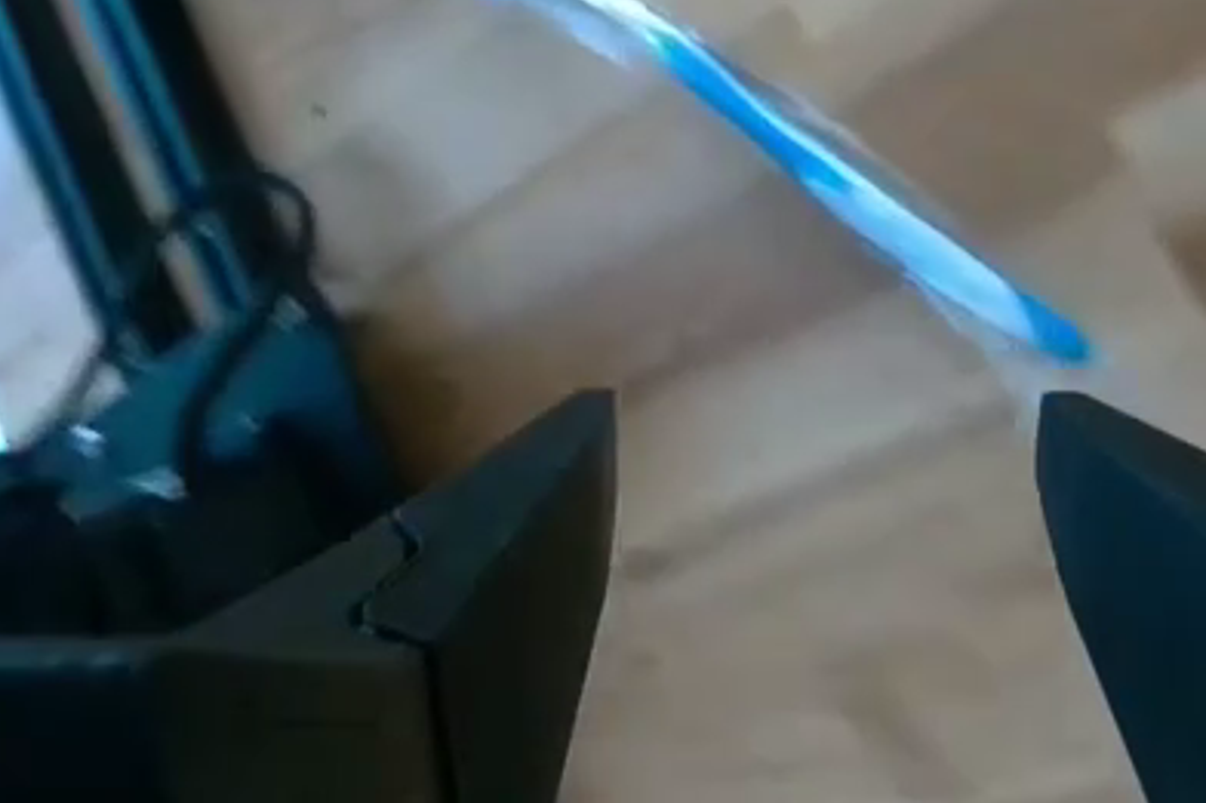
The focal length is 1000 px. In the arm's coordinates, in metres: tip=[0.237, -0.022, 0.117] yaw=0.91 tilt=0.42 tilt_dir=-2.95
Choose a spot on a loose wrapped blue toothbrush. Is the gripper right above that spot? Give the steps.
Loose wrapped blue toothbrush: at (755, 136)
Spot straight below the gripper: (947, 308)
Error right in the picture: about -0.045 m
Error up in the picture: about 0.040 m
Picture right, in the arm's axes = (cos(yaw), sin(yaw)) = (cos(0.91), sin(0.91)) = (0.614, 0.790)
Picture up, in the arm's axes = (-sin(yaw), cos(yaw)) = (-0.790, 0.614)
Move = error right * picture right + error up * picture up = -0.045 * (0.614, 0.790) + 0.040 * (-0.790, 0.614) = (-0.059, -0.011) m
New position = tip + move = (0.237, -0.022) + (-0.059, -0.011) = (0.178, -0.033) m
Length of the move = sqrt((-0.059)^2 + (-0.011)^2) = 0.060 m
Lined up (within 0.02 m)? 0.060 >= 0.02, so no
